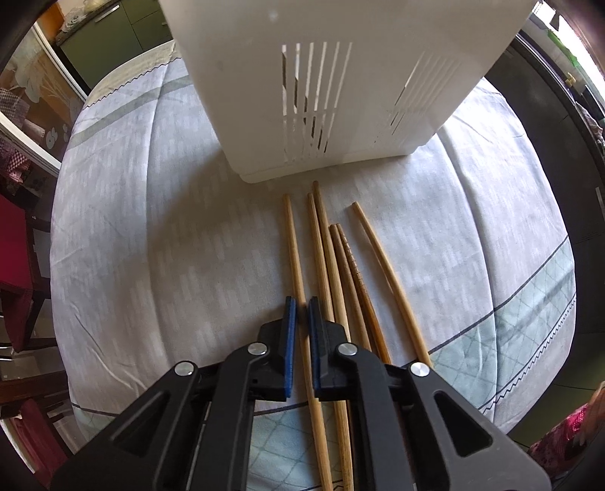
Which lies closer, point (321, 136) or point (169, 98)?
point (321, 136)

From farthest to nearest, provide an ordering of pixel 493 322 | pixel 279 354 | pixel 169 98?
pixel 169 98, pixel 493 322, pixel 279 354

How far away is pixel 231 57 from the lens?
5.1cm

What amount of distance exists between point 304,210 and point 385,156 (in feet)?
0.23

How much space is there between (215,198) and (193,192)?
0.059 ft

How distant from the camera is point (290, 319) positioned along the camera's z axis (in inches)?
4.00

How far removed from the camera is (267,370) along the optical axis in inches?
2.85

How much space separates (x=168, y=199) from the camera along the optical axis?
0.14m

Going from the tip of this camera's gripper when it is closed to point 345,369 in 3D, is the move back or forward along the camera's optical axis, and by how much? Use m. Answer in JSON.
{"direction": "back", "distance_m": 0.058}

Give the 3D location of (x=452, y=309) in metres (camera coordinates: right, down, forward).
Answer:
(0.107, 0.044, 0.134)

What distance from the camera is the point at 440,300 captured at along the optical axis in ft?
0.44

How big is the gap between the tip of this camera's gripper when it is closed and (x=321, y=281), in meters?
0.02

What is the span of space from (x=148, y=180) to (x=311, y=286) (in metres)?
0.14

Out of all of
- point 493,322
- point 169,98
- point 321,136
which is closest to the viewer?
point 321,136

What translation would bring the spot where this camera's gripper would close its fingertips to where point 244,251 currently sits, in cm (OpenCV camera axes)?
(-3.3, -3.3, 0.6)

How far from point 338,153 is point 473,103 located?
226mm

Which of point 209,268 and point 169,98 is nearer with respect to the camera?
point 209,268

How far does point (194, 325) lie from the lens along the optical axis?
12.7 cm

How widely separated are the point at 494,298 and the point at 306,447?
18.0 centimetres

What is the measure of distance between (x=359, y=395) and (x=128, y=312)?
153 mm

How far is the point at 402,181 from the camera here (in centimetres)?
15.0

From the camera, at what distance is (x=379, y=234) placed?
0.14m

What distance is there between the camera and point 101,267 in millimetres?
130

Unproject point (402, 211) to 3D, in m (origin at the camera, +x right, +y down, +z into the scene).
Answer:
(0.069, -0.024, 0.146)

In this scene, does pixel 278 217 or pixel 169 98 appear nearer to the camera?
pixel 278 217

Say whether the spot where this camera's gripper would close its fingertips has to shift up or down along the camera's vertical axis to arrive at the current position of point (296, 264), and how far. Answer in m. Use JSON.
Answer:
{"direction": "up", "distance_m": 0.025}

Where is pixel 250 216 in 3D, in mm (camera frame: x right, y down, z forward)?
(-31, -19, 141)
